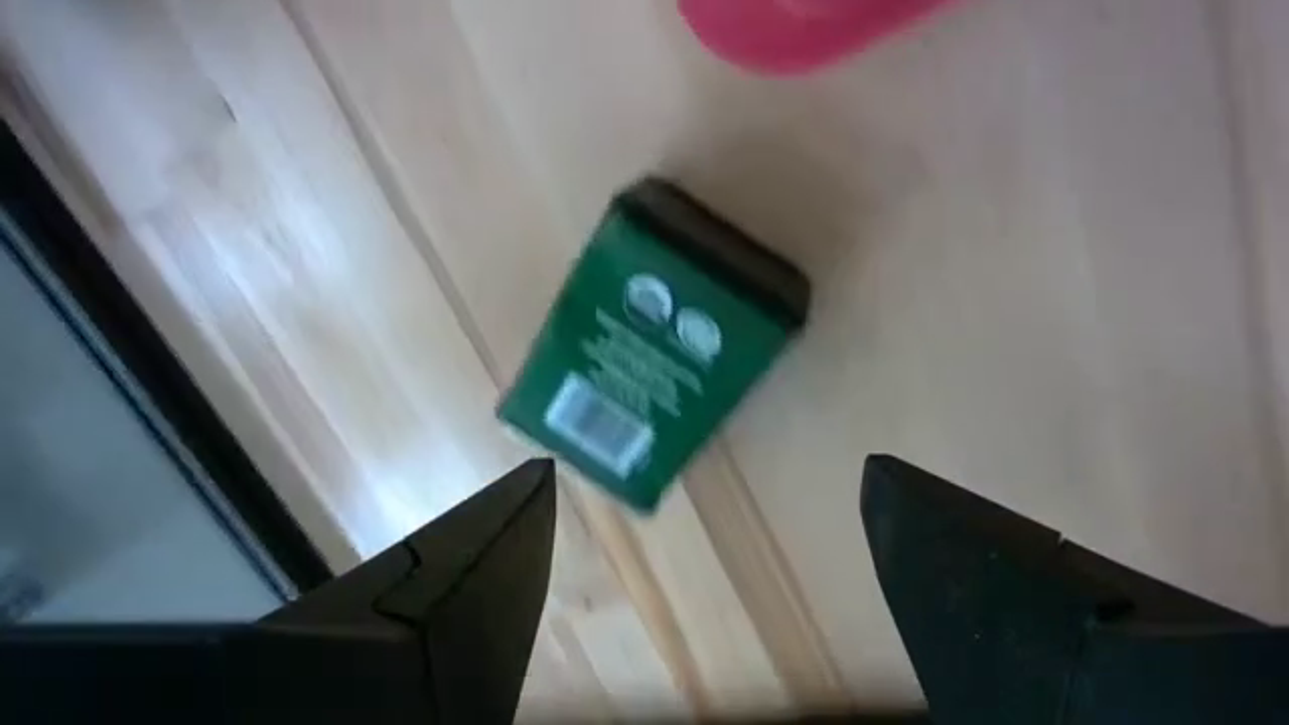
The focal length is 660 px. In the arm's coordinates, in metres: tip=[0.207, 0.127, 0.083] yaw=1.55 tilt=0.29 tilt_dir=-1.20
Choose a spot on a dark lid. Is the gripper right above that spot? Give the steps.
Dark lid: at (713, 244)
Where the gripper would land: (758, 338)
Error right in the picture ≈ -0.013 m
Error up in the picture ≈ 0.021 m
Picture right, in the arm's axes = (cos(yaw), sin(yaw)) = (cos(1.55), sin(1.55)) = (0.021, 1.000)
Picture up, in the arm's axes = (-sin(yaw), cos(yaw)) = (-1.000, 0.021)
Move = error right × picture right + error up × picture up = -0.013 × (0.021, 1.000) + 0.021 × (-1.000, 0.021) = (-0.021, -0.013) m
Goal = tip + move = (0.207, 0.127) + (-0.021, -0.013) = (0.186, 0.114) m
Distance to move = √((-0.021)² + (-0.013)²) = 0.025 m
Lined up (within 0.02 m)? 0.025 ≥ 0.02, so no
